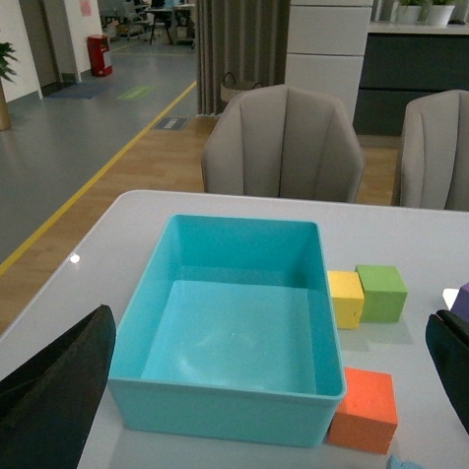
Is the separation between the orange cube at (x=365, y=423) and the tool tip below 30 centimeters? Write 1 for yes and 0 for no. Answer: 0
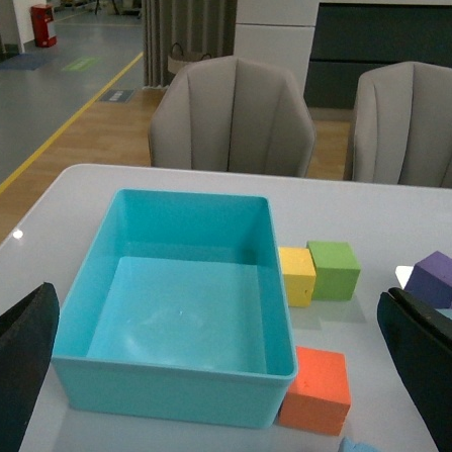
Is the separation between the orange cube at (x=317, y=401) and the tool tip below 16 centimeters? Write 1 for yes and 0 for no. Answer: 0
